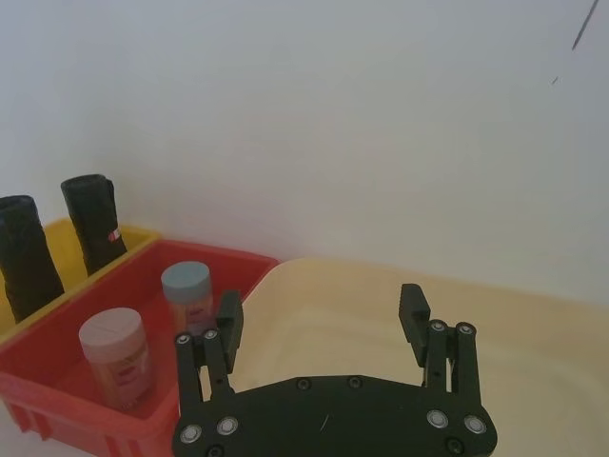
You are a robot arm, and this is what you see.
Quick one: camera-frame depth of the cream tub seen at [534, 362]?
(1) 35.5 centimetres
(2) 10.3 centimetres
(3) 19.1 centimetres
1
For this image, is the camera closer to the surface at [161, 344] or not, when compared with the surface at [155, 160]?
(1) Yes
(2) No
1
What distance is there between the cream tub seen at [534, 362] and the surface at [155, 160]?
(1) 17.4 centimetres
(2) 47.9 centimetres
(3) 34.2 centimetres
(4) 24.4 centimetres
2
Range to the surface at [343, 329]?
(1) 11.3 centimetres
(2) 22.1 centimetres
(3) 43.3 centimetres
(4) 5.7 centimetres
3
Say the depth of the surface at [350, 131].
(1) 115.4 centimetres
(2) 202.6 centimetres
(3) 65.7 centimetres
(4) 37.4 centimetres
4
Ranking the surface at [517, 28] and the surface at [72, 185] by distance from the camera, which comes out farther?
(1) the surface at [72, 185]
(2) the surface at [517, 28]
1
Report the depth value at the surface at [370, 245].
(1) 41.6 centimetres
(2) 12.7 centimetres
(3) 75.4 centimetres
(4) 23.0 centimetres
1
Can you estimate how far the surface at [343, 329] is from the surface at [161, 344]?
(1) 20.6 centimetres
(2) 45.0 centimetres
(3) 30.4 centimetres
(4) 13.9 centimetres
1
